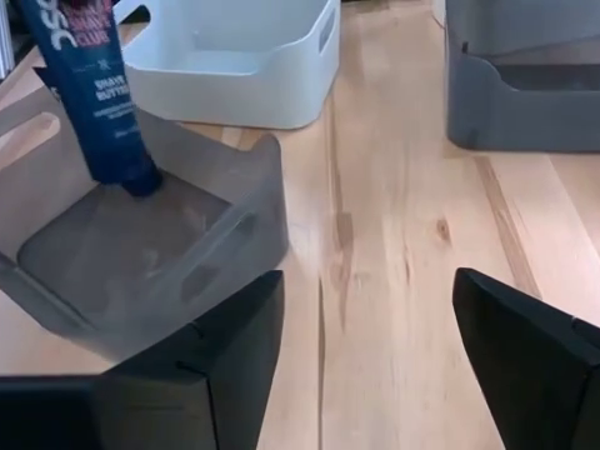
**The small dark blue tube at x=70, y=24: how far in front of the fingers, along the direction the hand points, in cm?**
9.7

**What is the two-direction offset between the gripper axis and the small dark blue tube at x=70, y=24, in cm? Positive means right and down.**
-12.7, -7.4

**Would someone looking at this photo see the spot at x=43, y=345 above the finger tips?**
no

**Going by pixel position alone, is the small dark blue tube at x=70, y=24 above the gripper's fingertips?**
yes

